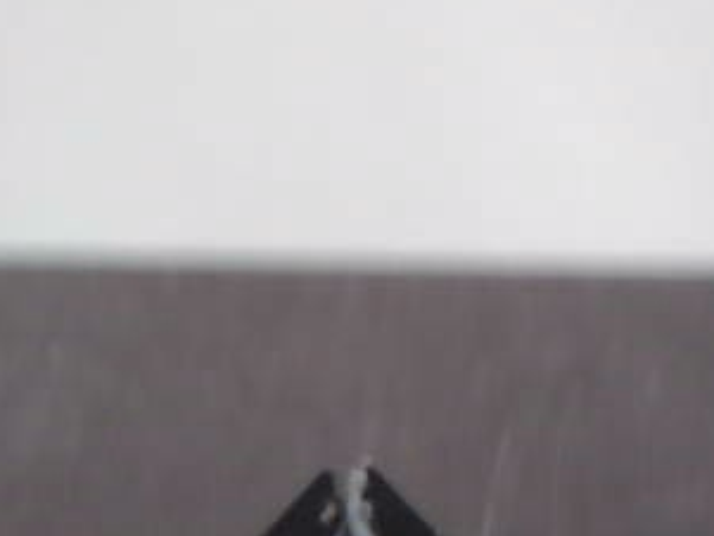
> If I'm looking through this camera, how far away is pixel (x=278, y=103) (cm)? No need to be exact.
78 centimetres.
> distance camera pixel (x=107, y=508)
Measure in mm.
494 millimetres.
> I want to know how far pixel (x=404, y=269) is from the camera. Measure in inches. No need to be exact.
31 inches.
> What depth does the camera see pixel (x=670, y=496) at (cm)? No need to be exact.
50 centimetres.
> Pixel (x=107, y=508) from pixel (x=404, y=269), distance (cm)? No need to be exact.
36 centimetres.
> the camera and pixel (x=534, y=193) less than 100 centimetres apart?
Yep.
